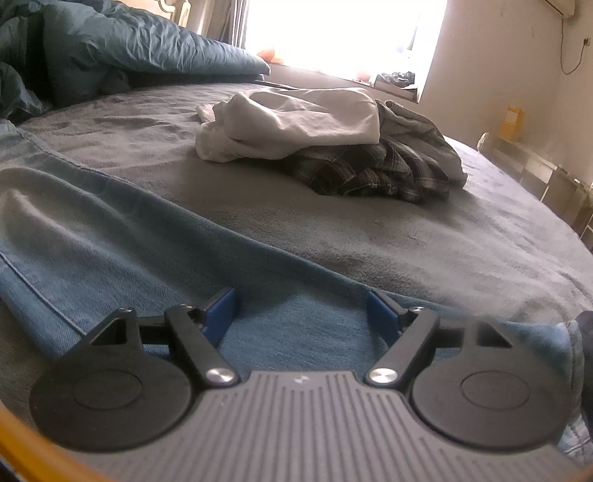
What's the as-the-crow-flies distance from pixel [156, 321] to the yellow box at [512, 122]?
roughly 238.1 cm
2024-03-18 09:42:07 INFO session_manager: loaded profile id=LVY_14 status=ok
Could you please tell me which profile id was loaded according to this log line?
The profile id that was loaded is LVY_14.
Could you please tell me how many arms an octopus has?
Eight arms
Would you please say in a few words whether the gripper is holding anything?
Nothing appears to be held
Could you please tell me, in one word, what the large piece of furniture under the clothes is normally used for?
Sleeping
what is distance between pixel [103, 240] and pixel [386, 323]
roughly 15.8 cm
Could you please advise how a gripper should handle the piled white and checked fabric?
Pinch a fold of the fabric gently and lift it slowly so that it doesn't snag or drag other items along.
